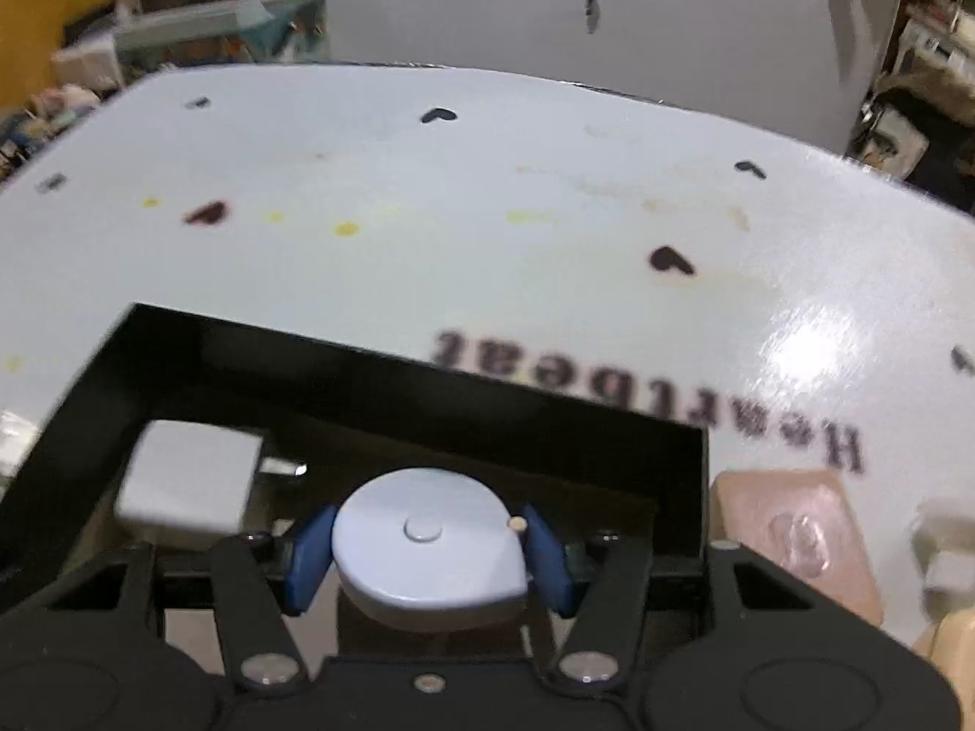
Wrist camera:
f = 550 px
If the pink soap-like block at column 795, row 543 were turned to face toward the pale blue round tape measure, which way would it face in the image, right or left?
left
If the image were spun a whole turn in its own plane, would the pale blue round tape measure lie to the right or left of the pink soap-like block at column 795, row 543?
left
